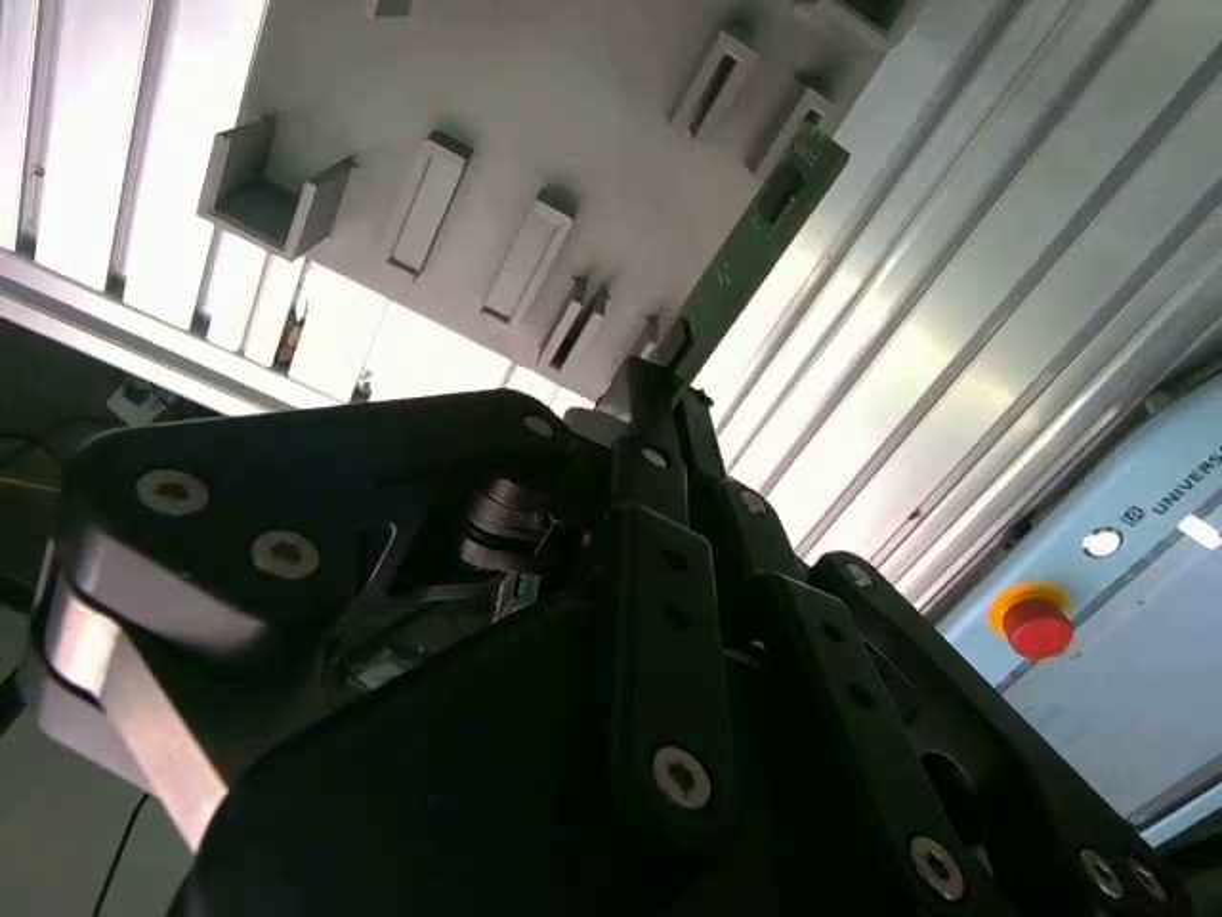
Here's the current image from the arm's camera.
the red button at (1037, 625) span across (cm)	3
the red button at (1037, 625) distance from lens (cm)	35
